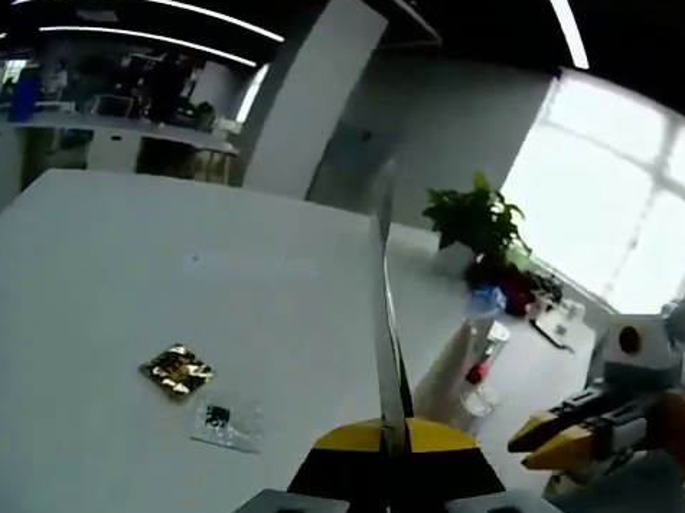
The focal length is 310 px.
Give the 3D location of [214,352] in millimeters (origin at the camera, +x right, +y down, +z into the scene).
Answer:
(-150, 104, 317)

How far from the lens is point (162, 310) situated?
0.342 meters

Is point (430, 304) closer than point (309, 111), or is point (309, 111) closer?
point (430, 304)

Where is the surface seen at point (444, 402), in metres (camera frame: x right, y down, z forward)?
(0.074, 0.108, 0.198)

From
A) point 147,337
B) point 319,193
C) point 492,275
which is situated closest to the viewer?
point 147,337

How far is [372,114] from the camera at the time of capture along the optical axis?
3.163 m

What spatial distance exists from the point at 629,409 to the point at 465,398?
0.139 m

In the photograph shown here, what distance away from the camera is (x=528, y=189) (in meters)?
2.063

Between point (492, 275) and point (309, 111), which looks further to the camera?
point (309, 111)

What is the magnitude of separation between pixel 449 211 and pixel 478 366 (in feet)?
2.814

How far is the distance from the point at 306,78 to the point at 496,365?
2.692 meters

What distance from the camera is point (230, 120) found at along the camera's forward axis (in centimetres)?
447.9

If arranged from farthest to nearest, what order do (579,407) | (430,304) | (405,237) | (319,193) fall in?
(319,193)
(405,237)
(430,304)
(579,407)

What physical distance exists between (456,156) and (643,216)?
1.693m

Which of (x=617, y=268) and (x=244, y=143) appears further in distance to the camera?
(x=244, y=143)

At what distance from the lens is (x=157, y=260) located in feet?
1.447

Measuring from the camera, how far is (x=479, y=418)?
19.0cm

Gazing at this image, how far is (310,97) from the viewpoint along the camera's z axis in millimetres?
2527

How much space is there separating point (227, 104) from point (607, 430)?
6008 mm

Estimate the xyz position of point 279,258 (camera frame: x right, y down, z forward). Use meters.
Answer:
(-0.131, 0.003, 0.621)

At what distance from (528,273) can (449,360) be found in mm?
1423

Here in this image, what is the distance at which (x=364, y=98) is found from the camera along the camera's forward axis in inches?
128.28

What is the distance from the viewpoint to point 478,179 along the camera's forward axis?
1.025m
